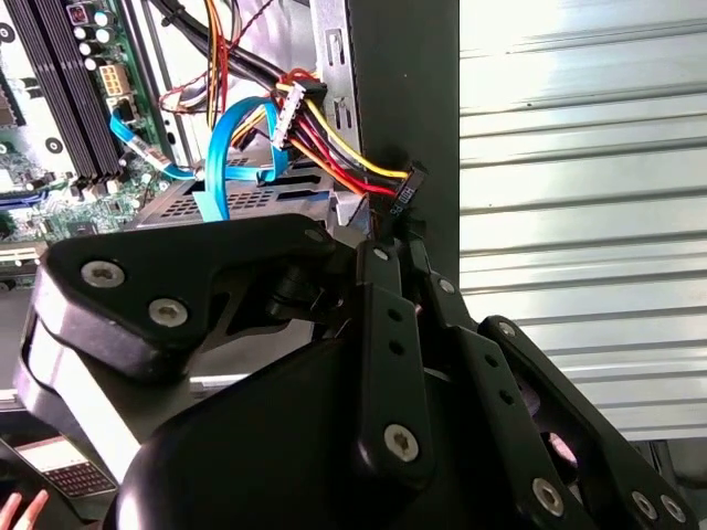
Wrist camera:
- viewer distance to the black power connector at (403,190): 6.1 inches
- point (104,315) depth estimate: 2.5 inches
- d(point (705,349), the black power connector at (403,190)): 17.5 inches
